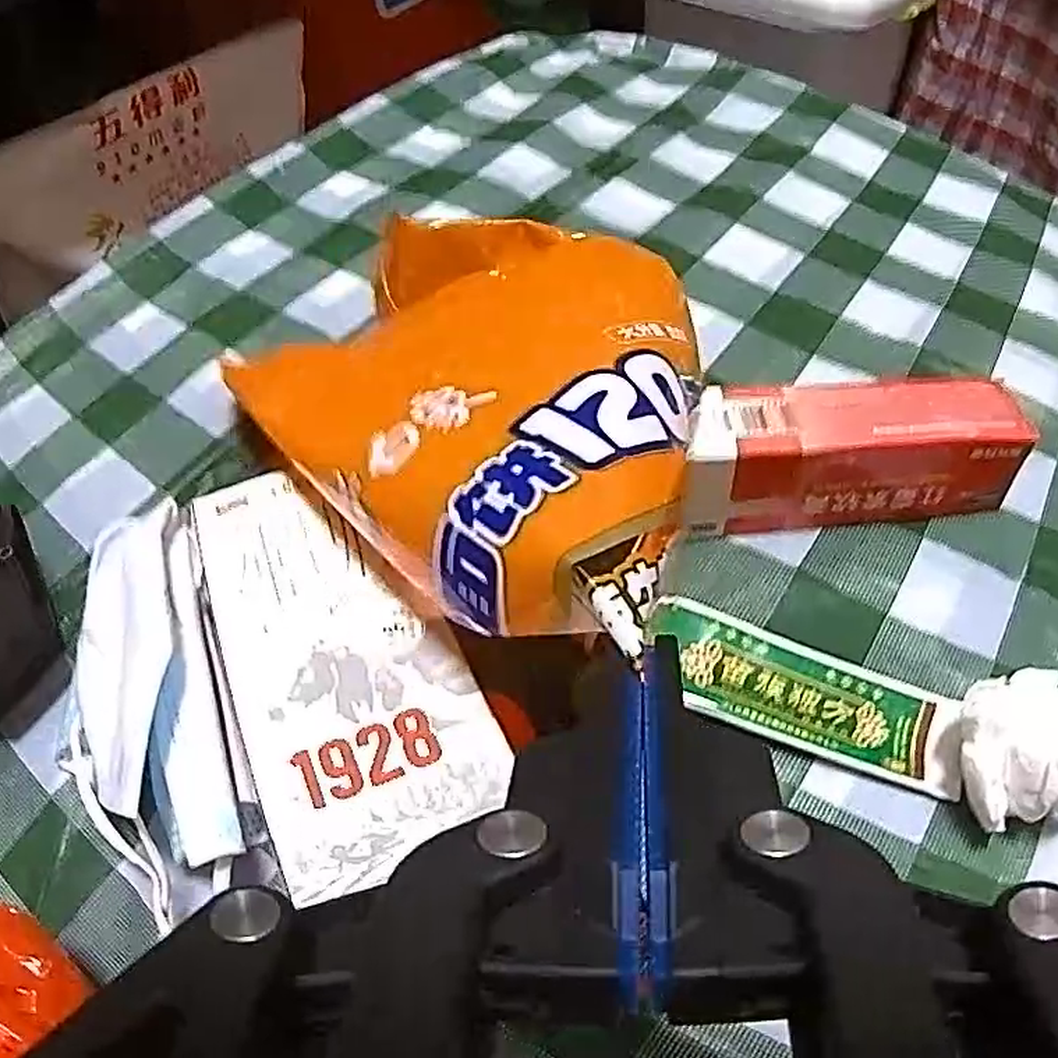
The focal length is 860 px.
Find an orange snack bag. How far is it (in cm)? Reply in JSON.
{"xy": [499, 453], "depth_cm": 14.6}
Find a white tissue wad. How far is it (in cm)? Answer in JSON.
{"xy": [1035, 757], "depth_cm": 16.9}
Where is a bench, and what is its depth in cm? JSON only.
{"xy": [916, 213], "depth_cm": 36.9}
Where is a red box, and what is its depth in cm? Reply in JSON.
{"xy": [862, 453], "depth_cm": 22.3}
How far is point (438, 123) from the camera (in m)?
0.401
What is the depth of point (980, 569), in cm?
23.5
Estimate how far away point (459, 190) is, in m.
0.357
